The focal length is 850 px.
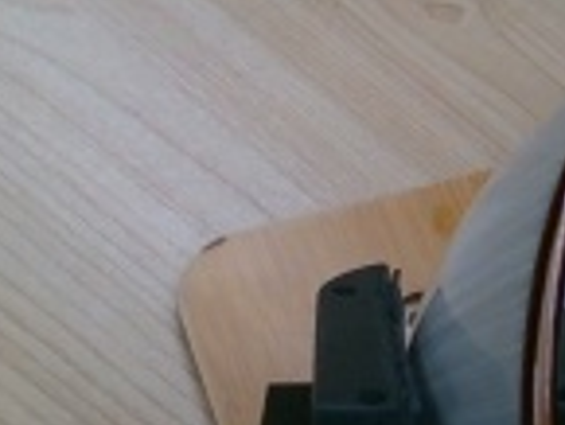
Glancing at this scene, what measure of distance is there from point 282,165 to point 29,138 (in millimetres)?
49

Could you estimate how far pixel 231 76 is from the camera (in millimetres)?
185

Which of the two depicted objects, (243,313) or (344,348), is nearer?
(344,348)

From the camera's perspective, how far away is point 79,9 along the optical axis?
7.41 inches

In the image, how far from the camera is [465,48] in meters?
0.197

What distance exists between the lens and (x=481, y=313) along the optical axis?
0.270 feet

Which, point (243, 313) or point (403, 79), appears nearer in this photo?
point (243, 313)

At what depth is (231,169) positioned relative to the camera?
6.82 inches

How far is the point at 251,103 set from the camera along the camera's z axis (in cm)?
18.2

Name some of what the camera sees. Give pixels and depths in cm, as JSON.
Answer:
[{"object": "small wooden board", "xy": [290, 294], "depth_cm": 15.7}]

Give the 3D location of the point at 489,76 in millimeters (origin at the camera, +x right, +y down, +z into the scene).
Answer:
(48, -31, 194)

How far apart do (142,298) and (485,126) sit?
84 millimetres

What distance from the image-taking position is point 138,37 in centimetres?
18.6

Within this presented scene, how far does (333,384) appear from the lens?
3.19 inches

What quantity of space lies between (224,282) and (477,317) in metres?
0.081

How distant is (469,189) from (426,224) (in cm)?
1.4

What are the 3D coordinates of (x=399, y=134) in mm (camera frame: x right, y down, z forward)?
(26, -17, 182)

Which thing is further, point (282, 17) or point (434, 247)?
point (282, 17)
